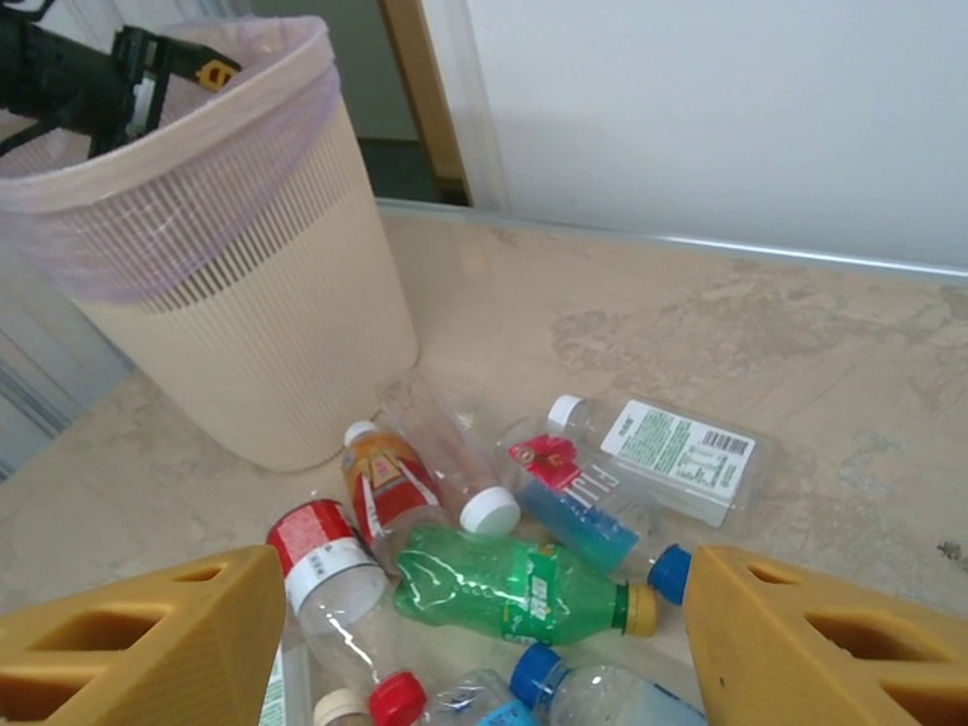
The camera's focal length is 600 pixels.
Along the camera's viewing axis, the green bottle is 13.9 inches out.
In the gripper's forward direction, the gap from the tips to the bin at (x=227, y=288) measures 11.7 inches.
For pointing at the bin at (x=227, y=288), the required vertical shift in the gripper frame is down.
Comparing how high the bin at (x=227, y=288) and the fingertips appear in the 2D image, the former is higher.
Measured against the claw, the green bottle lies right.
